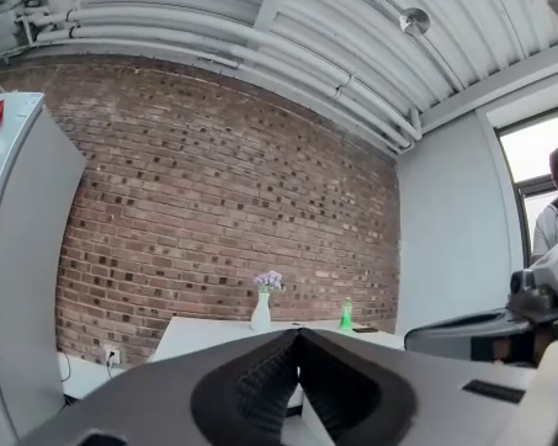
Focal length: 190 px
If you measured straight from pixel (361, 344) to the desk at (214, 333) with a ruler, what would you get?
I get 89.7 cm.
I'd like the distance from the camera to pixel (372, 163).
Around 179.4 cm.
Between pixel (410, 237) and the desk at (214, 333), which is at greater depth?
Looks like pixel (410, 237).
